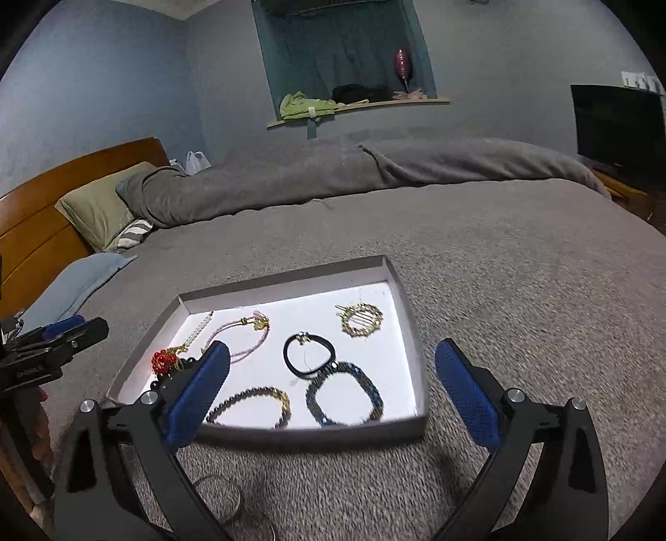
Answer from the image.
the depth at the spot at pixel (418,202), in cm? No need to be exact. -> 52 cm
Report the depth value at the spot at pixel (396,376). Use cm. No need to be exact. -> 18 cm
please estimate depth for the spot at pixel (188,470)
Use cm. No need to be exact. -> 13 cm
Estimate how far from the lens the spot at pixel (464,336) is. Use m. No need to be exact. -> 0.19 m
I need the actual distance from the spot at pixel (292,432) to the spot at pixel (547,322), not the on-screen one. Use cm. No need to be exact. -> 23 cm
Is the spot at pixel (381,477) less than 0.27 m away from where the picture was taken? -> yes
